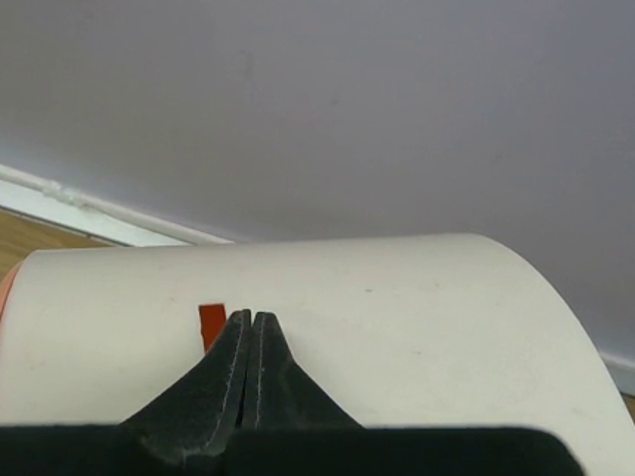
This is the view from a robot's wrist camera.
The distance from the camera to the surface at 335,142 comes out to 318 millimeters.
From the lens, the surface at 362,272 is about 181 millimeters away.
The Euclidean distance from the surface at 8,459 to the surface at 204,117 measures 308 millimeters.
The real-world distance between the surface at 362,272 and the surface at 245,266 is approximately 36 millimeters.
